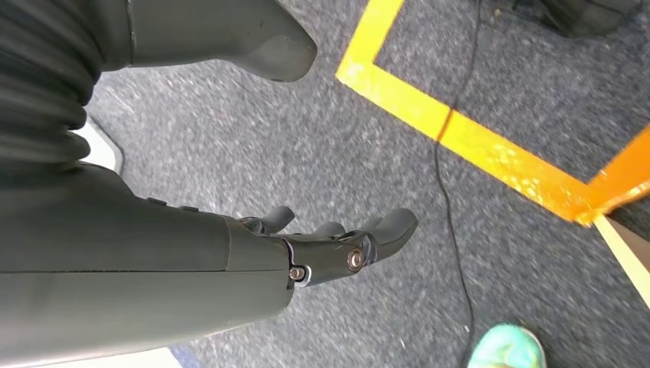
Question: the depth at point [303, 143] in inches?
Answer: 31.7 inches

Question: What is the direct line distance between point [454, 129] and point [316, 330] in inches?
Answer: 24.3 inches

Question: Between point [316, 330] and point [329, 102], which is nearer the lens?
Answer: Point [329, 102]

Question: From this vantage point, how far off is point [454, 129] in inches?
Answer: 24.3 inches

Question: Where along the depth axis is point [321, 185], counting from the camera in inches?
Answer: 31.4 inches

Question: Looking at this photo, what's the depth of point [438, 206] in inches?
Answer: 25.9 inches

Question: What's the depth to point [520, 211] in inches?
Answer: 22.9 inches

